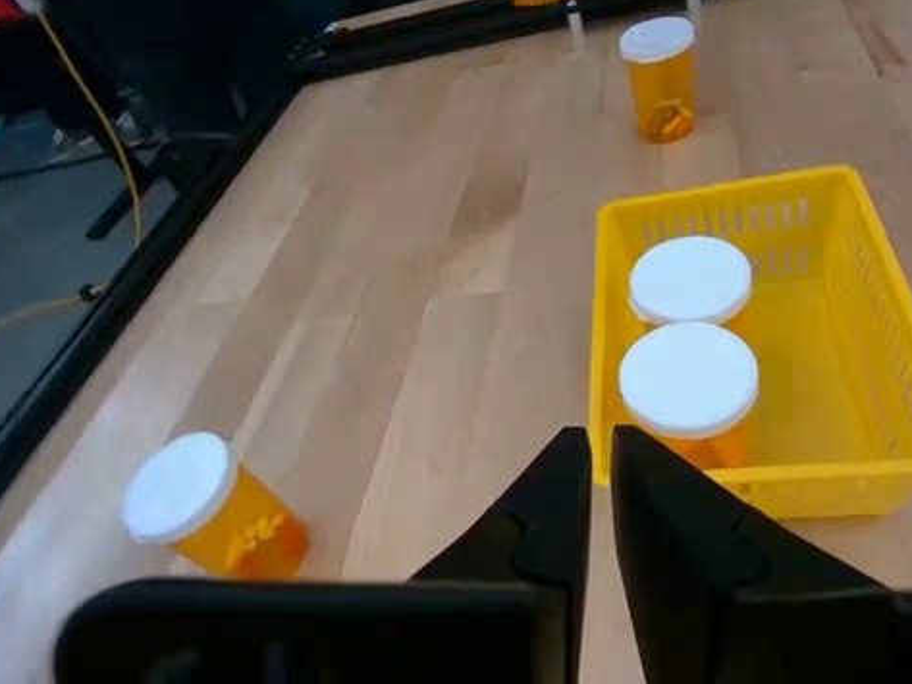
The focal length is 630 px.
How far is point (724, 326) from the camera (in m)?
0.233
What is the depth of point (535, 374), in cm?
30.9
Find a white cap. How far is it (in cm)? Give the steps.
Pixel: (689, 372)
Edges: (619, 380), (756, 380)
Size in the image = 756 - 619 = 137 px
Actual size ≈ 4.4 cm
Depth = focal length × actual size / size in the image = 630 × 4.4 / 137 = 20.2 cm
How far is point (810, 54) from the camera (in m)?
0.440
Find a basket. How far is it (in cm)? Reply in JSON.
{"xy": [858, 426], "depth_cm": 24.6}
